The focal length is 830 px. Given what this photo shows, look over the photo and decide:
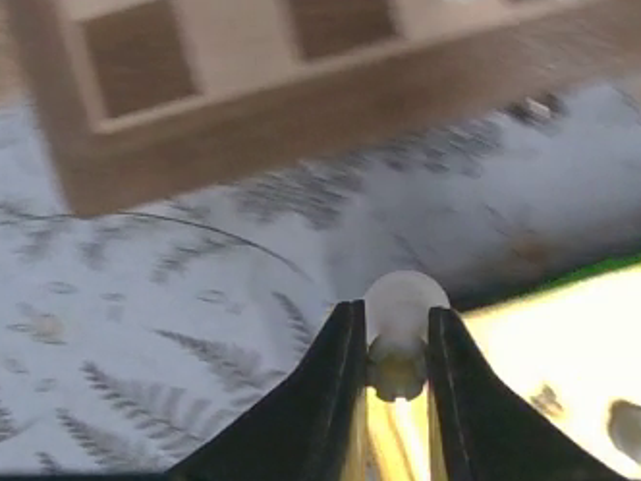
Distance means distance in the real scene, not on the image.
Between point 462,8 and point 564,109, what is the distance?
50mm

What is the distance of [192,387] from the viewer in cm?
28.9

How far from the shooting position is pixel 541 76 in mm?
231

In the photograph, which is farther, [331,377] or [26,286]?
[26,286]

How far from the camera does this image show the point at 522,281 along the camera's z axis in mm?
265

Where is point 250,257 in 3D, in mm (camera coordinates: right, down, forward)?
(-22, 6, 279)

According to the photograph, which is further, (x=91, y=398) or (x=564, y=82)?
(x=91, y=398)

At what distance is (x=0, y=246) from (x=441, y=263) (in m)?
0.149

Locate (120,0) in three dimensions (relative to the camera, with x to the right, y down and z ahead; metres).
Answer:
(-0.058, -0.070, 0.248)

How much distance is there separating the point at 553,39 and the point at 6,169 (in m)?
0.184

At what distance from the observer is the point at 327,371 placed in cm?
10.8

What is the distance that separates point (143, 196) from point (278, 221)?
4.4cm

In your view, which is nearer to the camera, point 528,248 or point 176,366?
point 528,248

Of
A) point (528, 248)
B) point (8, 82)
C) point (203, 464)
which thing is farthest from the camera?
point (8, 82)

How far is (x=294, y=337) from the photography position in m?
0.280

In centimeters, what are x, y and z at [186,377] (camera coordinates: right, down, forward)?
(-4.4, 4.6, 28.9)

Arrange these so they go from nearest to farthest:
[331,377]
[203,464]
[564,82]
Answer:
1. [203,464]
2. [331,377]
3. [564,82]

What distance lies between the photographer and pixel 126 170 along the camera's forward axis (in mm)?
256

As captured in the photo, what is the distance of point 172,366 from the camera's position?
0.290 metres

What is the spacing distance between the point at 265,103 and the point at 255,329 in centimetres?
7.9

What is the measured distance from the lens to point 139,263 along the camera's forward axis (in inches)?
11.27

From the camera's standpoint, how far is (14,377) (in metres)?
0.300
